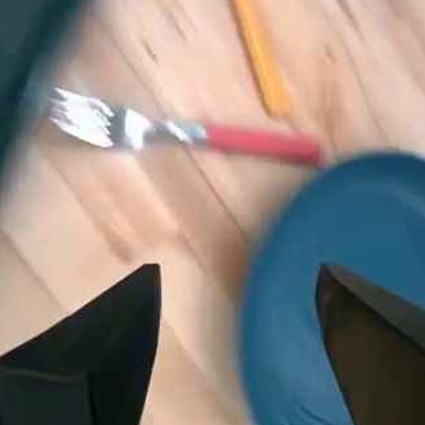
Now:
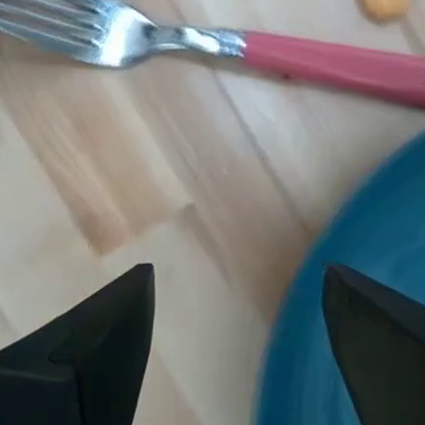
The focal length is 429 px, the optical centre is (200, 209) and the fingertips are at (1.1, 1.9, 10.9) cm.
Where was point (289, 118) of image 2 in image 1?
[232, 175]
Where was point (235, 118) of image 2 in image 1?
[202, 177]
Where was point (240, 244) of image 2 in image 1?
[211, 252]
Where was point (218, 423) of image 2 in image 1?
[205, 361]
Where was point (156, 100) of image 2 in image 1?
[156, 169]
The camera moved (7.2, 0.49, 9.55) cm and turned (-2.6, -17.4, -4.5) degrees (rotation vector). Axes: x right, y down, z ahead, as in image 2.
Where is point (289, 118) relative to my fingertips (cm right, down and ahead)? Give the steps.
Same point in image 1: (232, 175)
Lens distortion: small
With the camera's turn undone = (232, 175) rotated by (2.6, 17.4, 4.5) degrees = (375, 160)
Shift in x = 375 - 289 = 86 px
Pixels from centre = 375 - 200 = 175 px
Depth = (focal length × move right - pixels from centre × move ahead) / shift = (429 × 7.2 - 175 × 9.55) / 86 = (3088.8 - 1671.25) / 86 = 1417.55 / 86 = 16.5 cm
Right of the camera = (x - centre x) × depth / focal length = (289 - 200) × 16.5 / 429 = 3.4 cm
Down from the camera = (y - centre y) × depth / focal length = (118 - 209) × 16.5 / 429 = -3.5 cm
Offset = (right, down, depth) - fingertips = (3.4, -3.5, 16.5) - (1.1, 1.9, 10.9) = (2.3, -5.4, 5.6) cm
Between the fingers? no
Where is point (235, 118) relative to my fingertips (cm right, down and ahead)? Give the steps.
Same point in image 1: (202, 177)
Lens distortion: small
With the camera's turn undone = (202, 177) rotated by (2.6, 17.4, 4.5) degrees = (340, 161)
Shift in x = 340 - 235 = 105 px
Pixels from centre = 340 - 200 = 140 px
Depth = (focal length × move right - pixels from centre × move ahead) / shift = (429 × 7.2 - 140 × 9.55) / 105 = (3088.8 - 1337) / 105 = 1751.8 / 105 = 16.7 cm
Right of the camera = (x - centre x) × depth / focal length = (235 - 200) × 16.7 / 429 = 1.4 cm
Down from the camera = (y - centre y) × depth / focal length = (118 - 209) × 16.7 / 429 = -3.5 cm
Offset = (right, down, depth) - fingertips = (1.4, -3.5, 16.7) - (1.1, 1.9, 10.9) = (0.3, -5.4, 5.8) cm
Between the fingers? no
